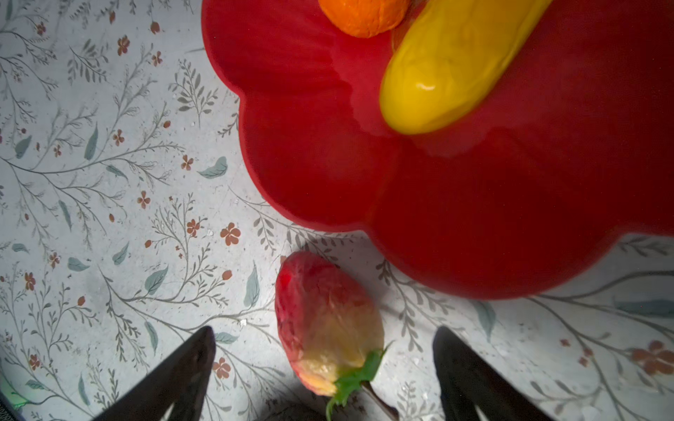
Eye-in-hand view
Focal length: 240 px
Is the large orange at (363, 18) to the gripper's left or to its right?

right

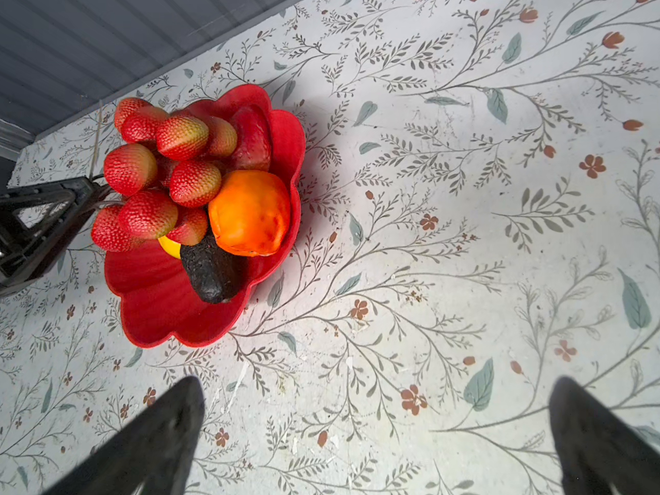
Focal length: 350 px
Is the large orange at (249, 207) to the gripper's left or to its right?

left

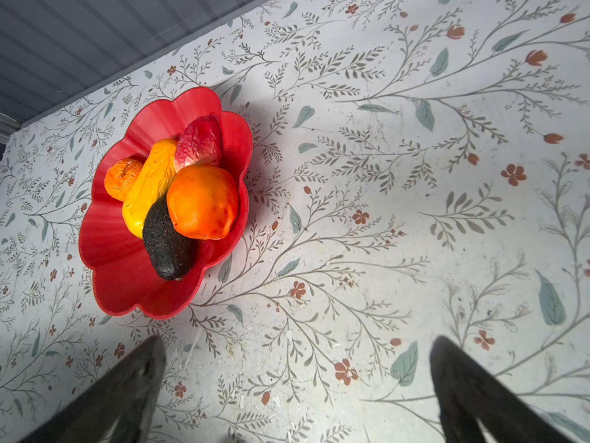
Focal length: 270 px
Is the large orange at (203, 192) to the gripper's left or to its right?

left

